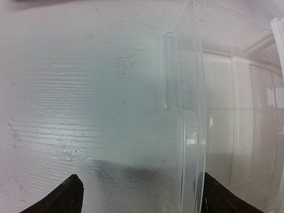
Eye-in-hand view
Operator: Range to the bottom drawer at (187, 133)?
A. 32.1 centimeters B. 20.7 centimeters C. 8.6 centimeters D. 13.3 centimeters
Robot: D
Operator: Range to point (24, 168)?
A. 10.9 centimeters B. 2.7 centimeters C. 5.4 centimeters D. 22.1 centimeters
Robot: A
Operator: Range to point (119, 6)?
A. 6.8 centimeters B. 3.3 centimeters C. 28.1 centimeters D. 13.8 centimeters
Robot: D
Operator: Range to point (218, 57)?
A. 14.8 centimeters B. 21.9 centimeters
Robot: A
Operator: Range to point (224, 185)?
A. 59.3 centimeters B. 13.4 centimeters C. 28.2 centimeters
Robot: B
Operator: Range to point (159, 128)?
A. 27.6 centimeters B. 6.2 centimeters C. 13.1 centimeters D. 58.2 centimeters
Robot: C
